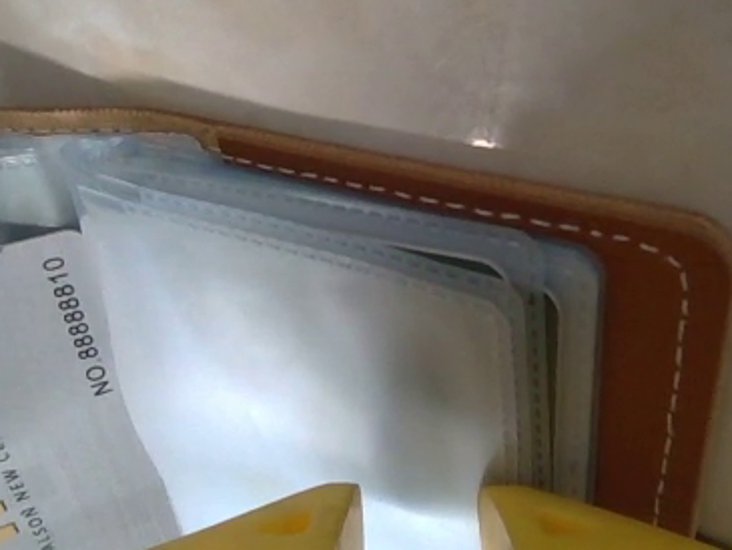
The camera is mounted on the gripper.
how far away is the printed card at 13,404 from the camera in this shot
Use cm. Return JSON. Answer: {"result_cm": 10.9}
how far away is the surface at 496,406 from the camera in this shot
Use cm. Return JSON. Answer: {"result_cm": 8.0}
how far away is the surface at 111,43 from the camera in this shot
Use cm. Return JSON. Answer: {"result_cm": 9.8}
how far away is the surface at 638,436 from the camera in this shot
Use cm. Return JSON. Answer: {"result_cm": 7.9}
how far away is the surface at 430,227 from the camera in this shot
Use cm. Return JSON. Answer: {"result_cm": 7.8}
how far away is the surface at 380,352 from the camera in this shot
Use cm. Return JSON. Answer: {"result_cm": 8.4}
